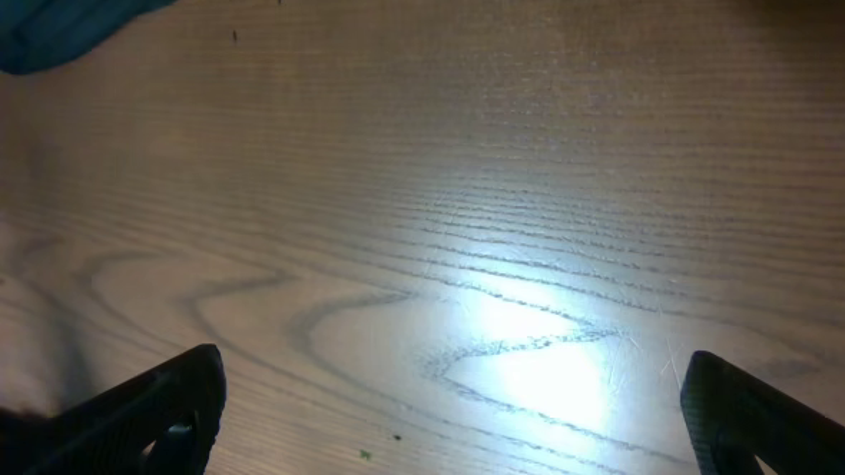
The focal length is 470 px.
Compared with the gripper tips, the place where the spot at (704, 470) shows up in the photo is lower.
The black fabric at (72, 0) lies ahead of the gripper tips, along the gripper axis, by 9.9 inches.
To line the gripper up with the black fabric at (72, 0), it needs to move 9.7 inches left.
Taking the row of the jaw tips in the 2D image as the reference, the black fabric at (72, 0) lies above it.
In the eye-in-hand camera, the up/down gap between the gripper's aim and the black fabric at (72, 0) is 2.9 inches up.
